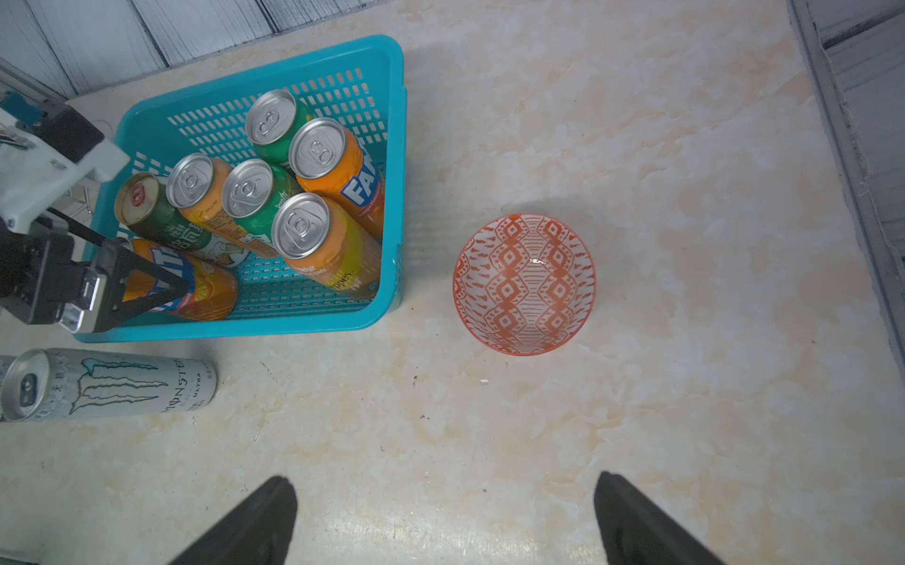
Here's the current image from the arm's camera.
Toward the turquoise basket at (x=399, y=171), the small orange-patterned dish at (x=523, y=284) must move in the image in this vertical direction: up.
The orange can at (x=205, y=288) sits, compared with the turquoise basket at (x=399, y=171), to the left in the photo.
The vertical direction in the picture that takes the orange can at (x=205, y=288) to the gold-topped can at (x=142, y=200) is up.
